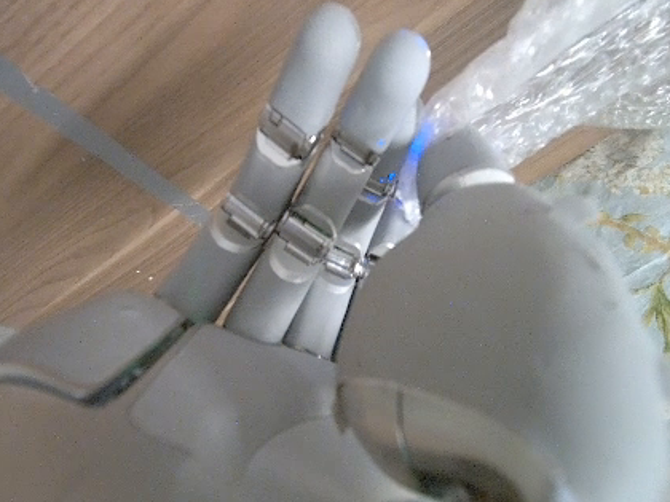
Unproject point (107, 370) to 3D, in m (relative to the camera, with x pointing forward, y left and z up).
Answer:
(0.059, 0.039, -0.019)

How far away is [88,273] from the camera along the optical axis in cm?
33.6

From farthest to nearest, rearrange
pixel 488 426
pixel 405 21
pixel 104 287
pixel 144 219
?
pixel 104 287
pixel 144 219
pixel 405 21
pixel 488 426

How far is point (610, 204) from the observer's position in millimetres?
504

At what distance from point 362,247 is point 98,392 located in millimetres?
76

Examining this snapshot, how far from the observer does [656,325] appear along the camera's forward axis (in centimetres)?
44.2

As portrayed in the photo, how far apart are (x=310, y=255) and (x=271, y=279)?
0.039 feet

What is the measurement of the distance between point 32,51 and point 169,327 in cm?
22.3

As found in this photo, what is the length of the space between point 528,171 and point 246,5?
1.455ft

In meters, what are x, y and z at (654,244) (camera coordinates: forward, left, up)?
(0.469, -0.407, 0.006)

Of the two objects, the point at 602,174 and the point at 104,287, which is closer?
the point at 104,287

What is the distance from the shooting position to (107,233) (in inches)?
12.32

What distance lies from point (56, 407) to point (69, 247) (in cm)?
32.0

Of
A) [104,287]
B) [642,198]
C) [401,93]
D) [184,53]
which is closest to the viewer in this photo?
[401,93]

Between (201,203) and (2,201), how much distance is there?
14.2cm

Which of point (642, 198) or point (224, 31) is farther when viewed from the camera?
point (642, 198)

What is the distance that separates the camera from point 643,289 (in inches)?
18.05

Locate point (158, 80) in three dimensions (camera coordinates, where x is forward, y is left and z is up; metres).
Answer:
(0.241, 0.120, 0.106)

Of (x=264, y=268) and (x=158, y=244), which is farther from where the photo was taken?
(x=158, y=244)

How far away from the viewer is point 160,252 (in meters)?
0.354

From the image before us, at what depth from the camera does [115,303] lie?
0.233ft

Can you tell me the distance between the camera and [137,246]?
13.22 inches

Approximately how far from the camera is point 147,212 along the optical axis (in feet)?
1.028
